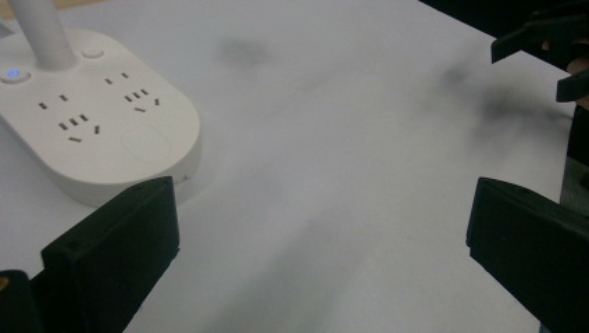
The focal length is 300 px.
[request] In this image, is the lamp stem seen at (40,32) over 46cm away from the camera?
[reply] nope
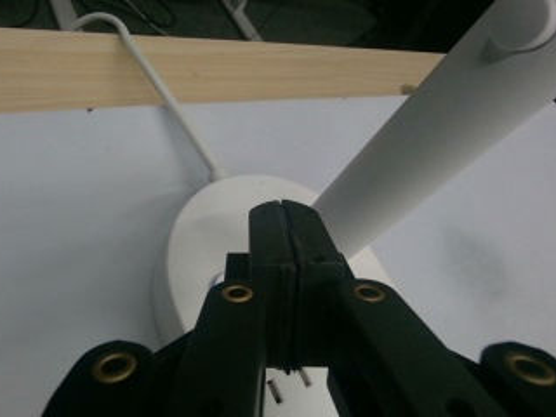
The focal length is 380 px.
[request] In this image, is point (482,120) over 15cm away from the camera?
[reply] nope
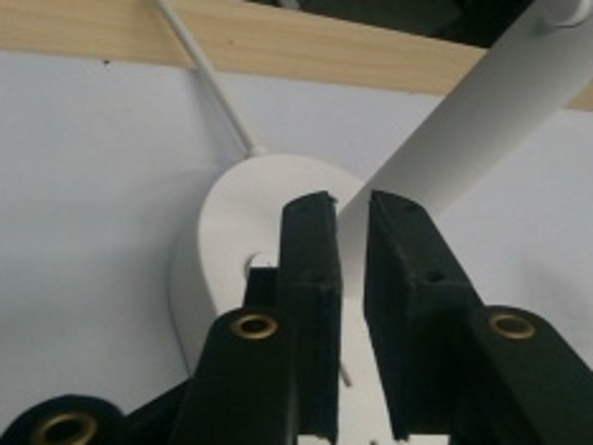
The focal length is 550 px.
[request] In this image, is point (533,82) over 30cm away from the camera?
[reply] nope
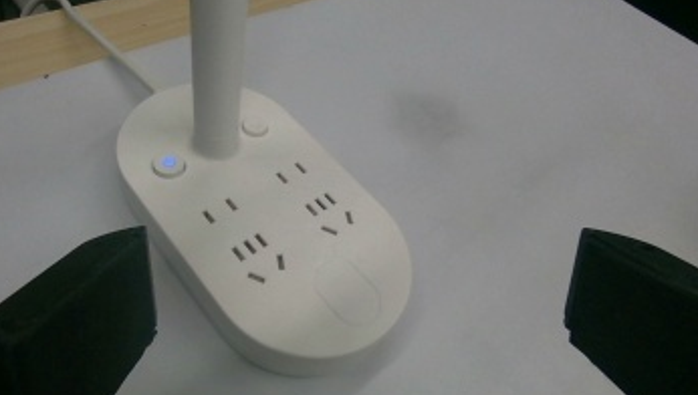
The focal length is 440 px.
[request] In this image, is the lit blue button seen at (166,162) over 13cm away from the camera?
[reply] yep
